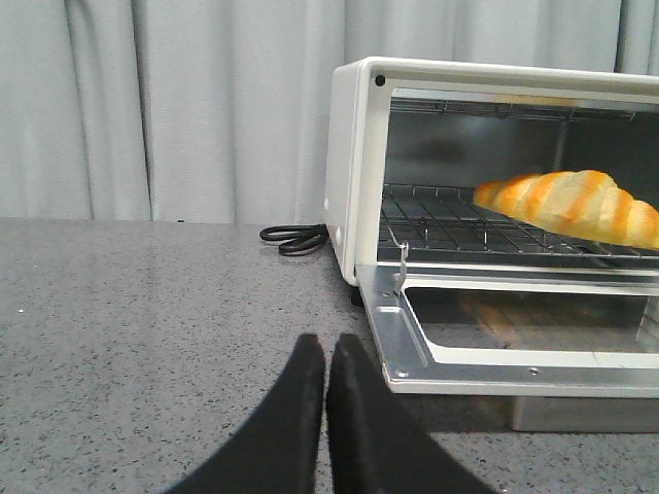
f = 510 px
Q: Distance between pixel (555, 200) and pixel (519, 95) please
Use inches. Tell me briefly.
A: Pixel (519, 95) lies at a distance from pixel (555, 200) of about 3.5 in.
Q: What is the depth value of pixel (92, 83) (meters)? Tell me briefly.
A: Relative to the camera, pixel (92, 83) sits at a depth of 0.620 m.
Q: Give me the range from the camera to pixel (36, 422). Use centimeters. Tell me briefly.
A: The camera is separated from pixel (36, 422) by 27.4 cm.
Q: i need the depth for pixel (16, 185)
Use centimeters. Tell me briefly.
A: From the viewpoint of this photo, pixel (16, 185) is 64.7 cm away.
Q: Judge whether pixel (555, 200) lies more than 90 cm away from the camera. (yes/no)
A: No.
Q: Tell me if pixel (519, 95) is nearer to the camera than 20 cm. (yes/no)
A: No.
